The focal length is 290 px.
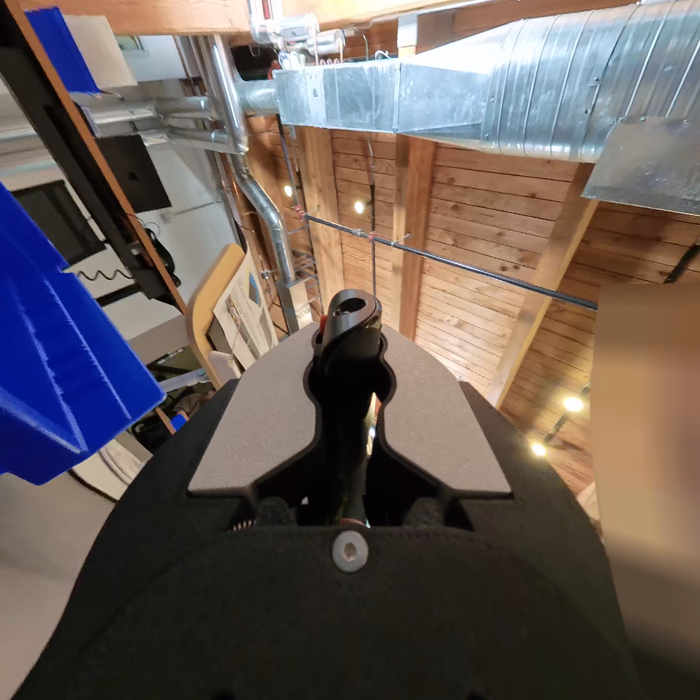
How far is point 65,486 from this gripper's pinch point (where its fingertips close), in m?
0.30

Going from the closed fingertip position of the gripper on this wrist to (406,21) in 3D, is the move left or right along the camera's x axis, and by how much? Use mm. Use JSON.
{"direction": "right", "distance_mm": 346}

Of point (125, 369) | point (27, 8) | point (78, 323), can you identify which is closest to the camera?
point (125, 369)

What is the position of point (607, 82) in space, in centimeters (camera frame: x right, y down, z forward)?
(95.8, -99.4, 109.2)

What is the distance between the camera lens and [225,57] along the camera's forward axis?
2297 mm

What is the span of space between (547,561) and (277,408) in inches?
2.59

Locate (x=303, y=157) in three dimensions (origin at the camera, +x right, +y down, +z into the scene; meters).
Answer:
(-0.487, -1.998, 3.050)

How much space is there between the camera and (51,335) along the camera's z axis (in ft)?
0.82

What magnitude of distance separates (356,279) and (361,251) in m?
0.47

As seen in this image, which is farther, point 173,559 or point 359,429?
point 359,429

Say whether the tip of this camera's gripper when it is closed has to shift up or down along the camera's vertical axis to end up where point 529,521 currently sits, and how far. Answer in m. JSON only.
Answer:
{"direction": "down", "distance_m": 0.043}

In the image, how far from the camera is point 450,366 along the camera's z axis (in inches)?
147.33

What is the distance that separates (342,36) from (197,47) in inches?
49.75

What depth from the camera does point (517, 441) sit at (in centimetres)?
7.2

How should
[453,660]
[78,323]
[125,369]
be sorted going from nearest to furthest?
[453,660], [125,369], [78,323]

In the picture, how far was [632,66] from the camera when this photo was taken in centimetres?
103.7

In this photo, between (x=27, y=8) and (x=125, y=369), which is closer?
(x=125, y=369)

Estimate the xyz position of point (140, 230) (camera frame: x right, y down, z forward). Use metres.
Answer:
(-0.947, -0.541, 1.326)

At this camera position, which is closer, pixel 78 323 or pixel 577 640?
pixel 577 640

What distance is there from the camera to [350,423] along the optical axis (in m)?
0.10

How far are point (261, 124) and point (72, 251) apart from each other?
2880mm

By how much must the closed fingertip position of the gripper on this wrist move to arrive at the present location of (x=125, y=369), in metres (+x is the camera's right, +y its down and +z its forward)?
(-0.175, 0.025, 0.085)

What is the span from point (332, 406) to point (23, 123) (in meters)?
4.46

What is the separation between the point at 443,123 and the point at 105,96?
3679mm

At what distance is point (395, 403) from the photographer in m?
0.08

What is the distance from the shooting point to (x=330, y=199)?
3443 mm

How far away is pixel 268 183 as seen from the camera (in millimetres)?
4062
